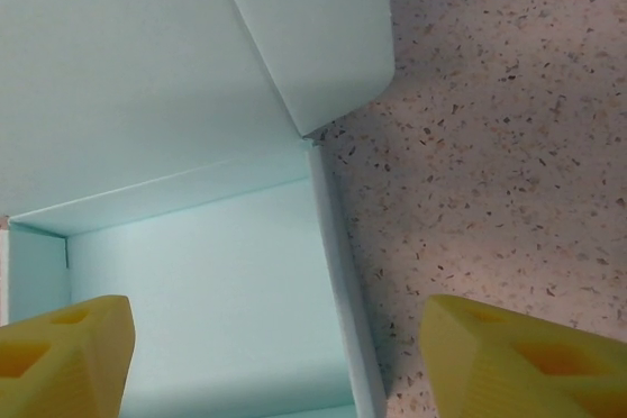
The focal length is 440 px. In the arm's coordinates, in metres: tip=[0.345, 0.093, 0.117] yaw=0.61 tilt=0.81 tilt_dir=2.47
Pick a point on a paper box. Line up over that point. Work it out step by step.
Paper box: at (130, 54)
Spot straight below the gripper: (345, 306)
Gap right in the picture ≈ -0.039 m
Gap up in the picture ≈ 0.068 m
Picture right, in the arm's axes = (cos(yaw), sin(yaw)) = (cos(0.61), sin(0.61)) = (0.820, 0.573)
Picture up, in the arm's axes = (-sin(yaw), cos(yaw)) = (-0.573, 0.820)
Move = gap right · picture right + gap up · picture up = -0.039 · (0.820, 0.573) + 0.068 · (-0.573, 0.820) = (-0.071, 0.033) m
Goal = tip + move = (0.345, 0.093) + (-0.071, 0.033) = (0.274, 0.126) m
Length of the move = √((-0.071)² + 0.033²) = 0.078 m
Already lined up (within 0.02 m)? 0.078 ≥ 0.02, so no
